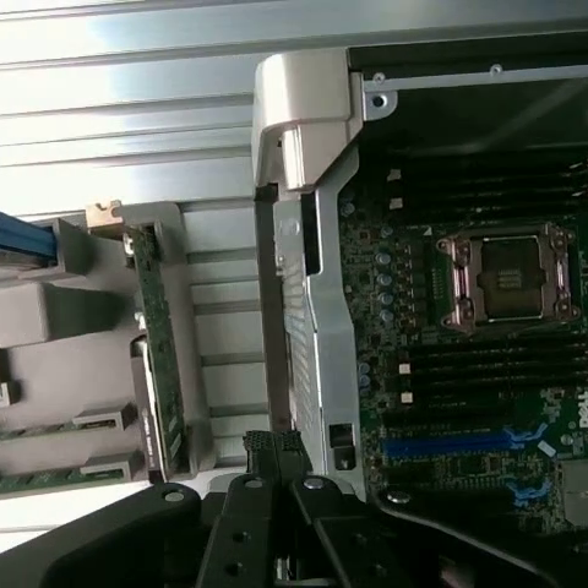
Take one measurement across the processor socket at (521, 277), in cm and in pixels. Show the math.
Actual span ~ 8.6 cm
Endpoints: (451, 283), (568, 273)
Span in pixels = sqrt((568 - 451)**2 + (283 - 273)**2) = 117 px
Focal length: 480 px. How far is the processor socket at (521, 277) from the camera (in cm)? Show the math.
Distance from the camera = focal length * actual span / span in pixels = 480 * 8.6 / 117 = 35.3 cm
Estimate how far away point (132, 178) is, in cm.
37.2
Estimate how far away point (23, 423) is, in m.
0.37
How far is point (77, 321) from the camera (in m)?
0.29
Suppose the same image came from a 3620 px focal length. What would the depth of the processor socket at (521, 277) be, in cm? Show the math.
Distance from the camera = focal length * actual span / span in pixels = 3620 * 8.6 / 117 = 266.1 cm
